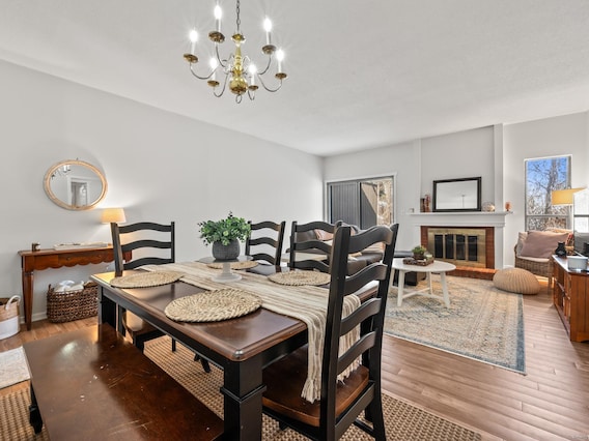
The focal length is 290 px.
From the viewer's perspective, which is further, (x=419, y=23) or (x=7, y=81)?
(x=7, y=81)

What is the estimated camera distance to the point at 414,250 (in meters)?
3.63

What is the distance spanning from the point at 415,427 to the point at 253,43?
9.93 ft

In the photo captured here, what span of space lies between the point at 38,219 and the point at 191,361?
93.9 inches

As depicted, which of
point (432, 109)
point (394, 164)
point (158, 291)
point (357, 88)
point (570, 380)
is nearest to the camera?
point (158, 291)

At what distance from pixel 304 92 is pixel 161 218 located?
2.59 meters

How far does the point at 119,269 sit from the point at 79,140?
2.33 meters

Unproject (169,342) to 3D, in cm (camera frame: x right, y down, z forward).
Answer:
(-110, 107, 250)

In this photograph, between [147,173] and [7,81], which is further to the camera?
[147,173]

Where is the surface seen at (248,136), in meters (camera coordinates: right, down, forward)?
(-0.87, -1.58, 5.35)

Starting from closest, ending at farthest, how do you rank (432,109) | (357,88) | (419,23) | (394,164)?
(419,23) → (357,88) → (432,109) → (394,164)

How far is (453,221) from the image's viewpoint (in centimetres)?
541

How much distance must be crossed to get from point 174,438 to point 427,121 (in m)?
5.11

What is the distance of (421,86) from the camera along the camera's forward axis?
3.39 m

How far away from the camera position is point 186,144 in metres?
4.34

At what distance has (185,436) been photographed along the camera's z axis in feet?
2.87

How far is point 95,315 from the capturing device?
10.2 ft

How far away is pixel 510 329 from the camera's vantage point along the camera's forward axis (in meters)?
2.72

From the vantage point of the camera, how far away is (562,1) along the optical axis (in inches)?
81.5

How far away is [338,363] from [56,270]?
3534 mm

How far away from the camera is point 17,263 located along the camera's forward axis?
2.88 meters

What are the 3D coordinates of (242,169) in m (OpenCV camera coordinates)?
(-0.96, -0.94, 5.22)
